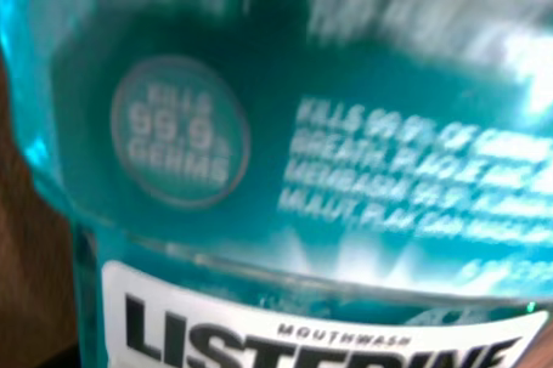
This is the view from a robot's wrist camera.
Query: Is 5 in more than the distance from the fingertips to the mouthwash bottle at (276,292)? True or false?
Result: True.
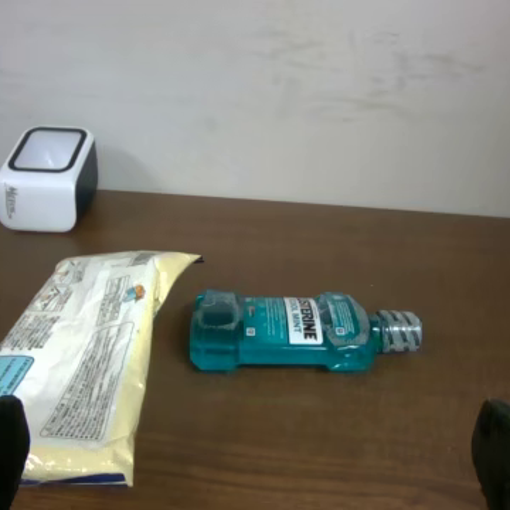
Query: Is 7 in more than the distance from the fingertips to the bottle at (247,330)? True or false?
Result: False.
